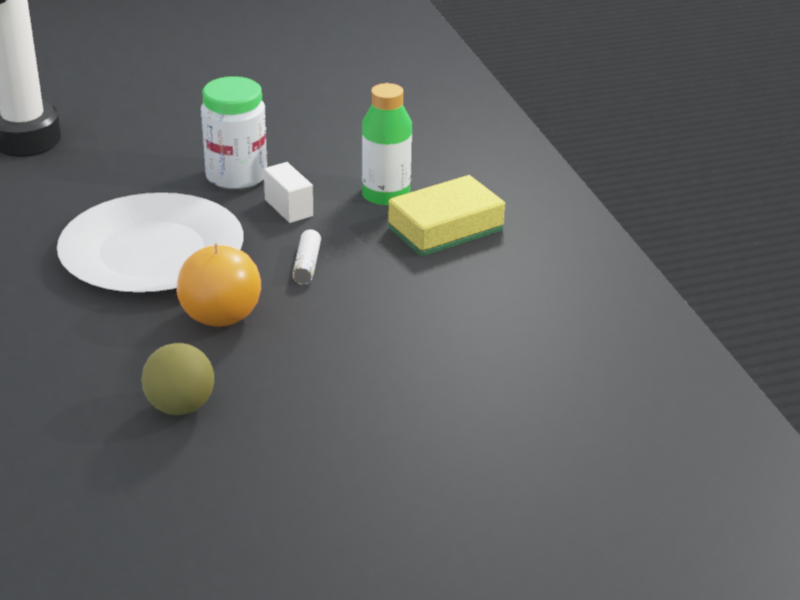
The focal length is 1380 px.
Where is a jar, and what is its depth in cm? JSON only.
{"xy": [234, 133], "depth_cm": 134.7}
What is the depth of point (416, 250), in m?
1.298
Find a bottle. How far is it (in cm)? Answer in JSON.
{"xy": [386, 146], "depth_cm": 133.4}
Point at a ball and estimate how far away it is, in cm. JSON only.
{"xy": [177, 379], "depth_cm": 106.3}
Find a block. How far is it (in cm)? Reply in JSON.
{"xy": [288, 192], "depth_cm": 131.9}
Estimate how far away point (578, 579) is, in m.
0.960
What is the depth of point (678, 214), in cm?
300.0
